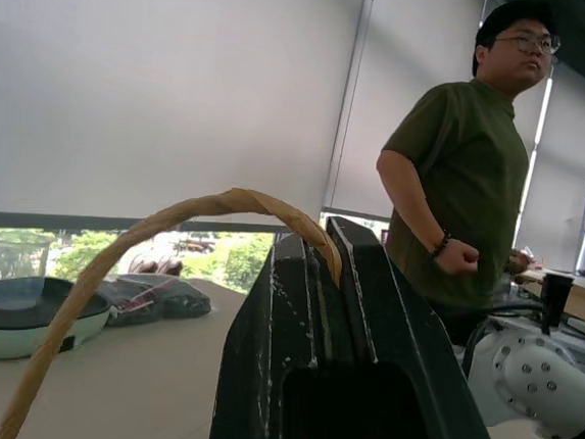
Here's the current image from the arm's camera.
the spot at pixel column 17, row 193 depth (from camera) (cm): 73.6
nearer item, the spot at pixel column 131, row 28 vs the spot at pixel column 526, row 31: spot at pixel column 131, row 28
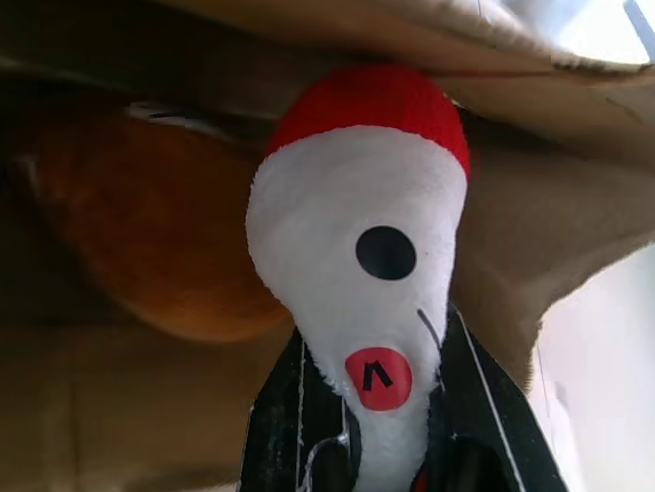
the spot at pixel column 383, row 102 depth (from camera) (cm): 7.6
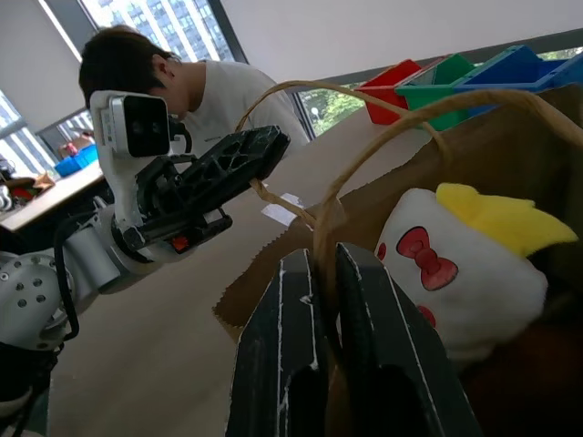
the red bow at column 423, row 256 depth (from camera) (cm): 18.3
